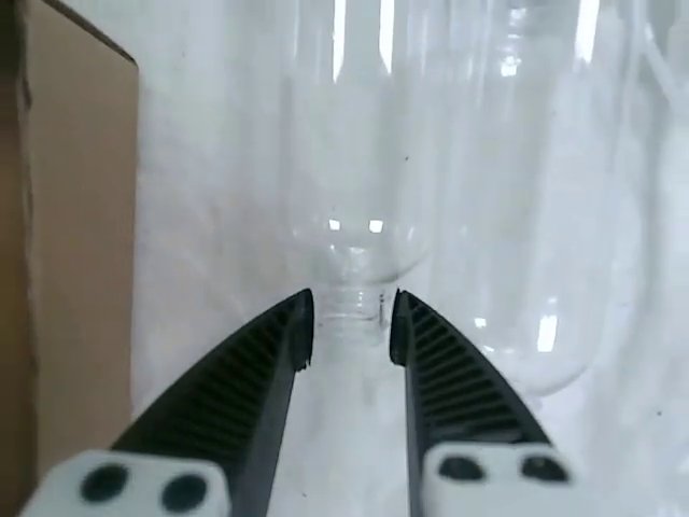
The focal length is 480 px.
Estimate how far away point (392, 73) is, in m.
0.150
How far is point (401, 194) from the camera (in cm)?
15.1
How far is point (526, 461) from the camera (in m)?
0.080
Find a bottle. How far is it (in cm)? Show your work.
Location: (524, 259)
Edge pixels: (448, 185), (614, 202)
Apparent span = sqrt((614 - 448)**2 + (202 - 185)**2) = 167 px
Actual span ~ 5.0 cm
Depth = focal length * actual span / apparent span = 480 * 5.0 / 167 = 14.4 cm
